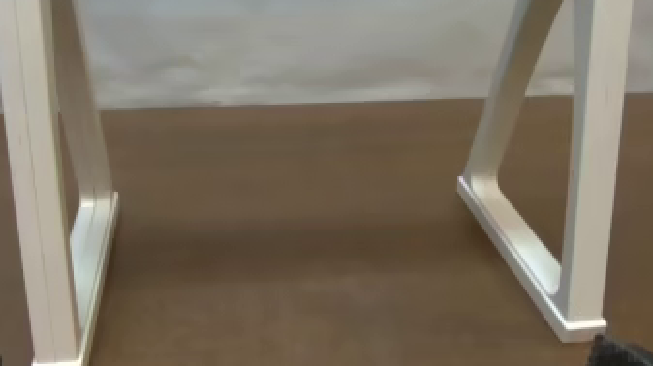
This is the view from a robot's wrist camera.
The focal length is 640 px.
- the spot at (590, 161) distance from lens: 33.1 centimetres
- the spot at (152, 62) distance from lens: 60.0 centimetres
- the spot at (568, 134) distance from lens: 60.2 centimetres
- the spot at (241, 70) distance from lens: 61.9 centimetres
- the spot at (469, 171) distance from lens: 48.6 centimetres
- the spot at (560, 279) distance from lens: 36.4 centimetres
